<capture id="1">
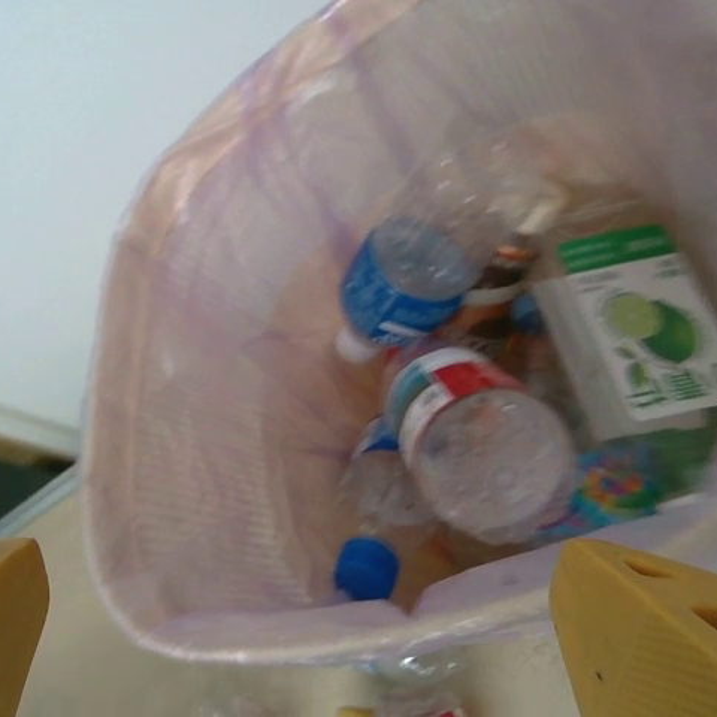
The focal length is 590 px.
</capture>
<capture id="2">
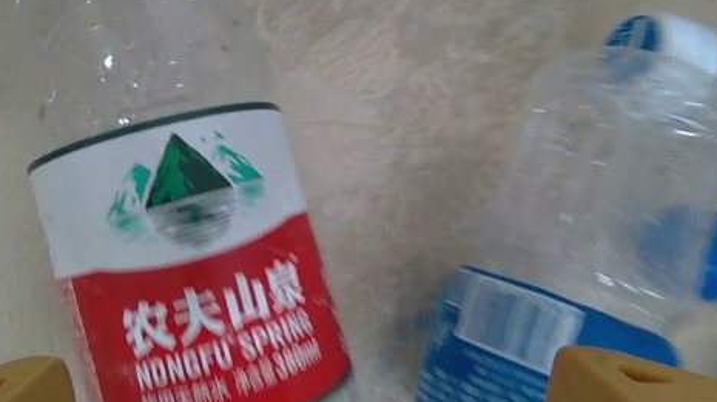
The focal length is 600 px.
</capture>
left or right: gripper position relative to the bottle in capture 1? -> left
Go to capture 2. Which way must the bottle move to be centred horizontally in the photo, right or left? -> right
